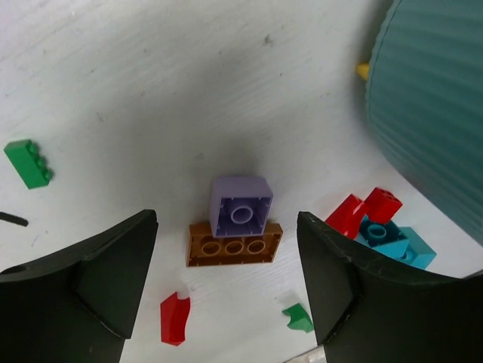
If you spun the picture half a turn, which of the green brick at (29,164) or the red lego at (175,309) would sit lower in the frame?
the green brick

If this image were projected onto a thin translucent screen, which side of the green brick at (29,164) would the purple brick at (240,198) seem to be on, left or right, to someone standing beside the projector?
right

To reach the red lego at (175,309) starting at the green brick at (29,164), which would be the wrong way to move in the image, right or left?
left

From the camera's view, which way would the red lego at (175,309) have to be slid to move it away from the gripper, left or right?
left

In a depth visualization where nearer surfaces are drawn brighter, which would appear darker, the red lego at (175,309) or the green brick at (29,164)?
the red lego

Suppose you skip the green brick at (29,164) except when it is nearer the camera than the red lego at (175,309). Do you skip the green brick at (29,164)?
no

